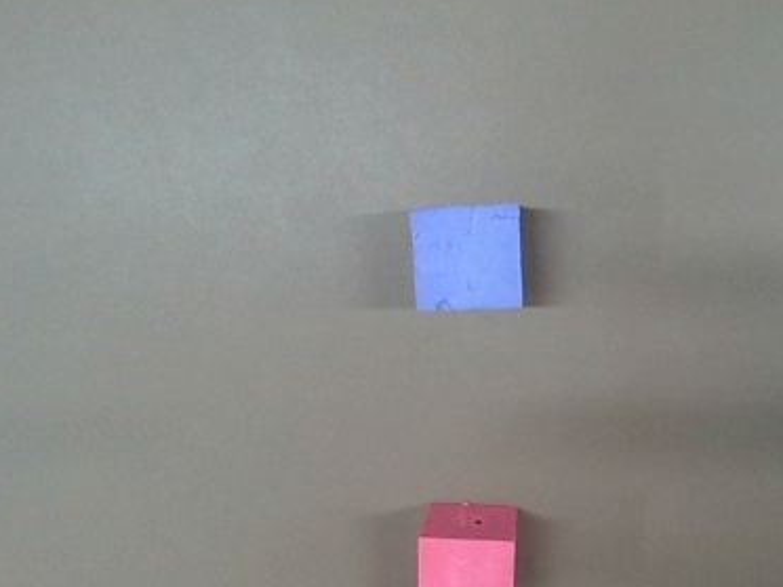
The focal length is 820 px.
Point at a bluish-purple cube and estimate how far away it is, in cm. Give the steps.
Location: (468, 247)
Edge pixels: (416, 259), (521, 256)
Size in the image = sqrt((521 - 416)^2 + (259 - 256)^2) = 105 px
True size ≈ 6.0 cm
Depth = focal length * true size / size in the image = 820 * 6.0 / 105 = 46.9 cm
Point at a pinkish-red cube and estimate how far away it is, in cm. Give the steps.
Location: (468, 541)
Edge pixels: (419, 564), (514, 564)
Size in the image = 514 - 419 = 95 px
True size ≈ 5.9 cm
Depth = focal length * true size / size in the image = 820 * 5.9 / 95 = 50.9 cm
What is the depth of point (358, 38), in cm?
49.7
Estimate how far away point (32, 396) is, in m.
0.558
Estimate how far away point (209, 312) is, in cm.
53.9
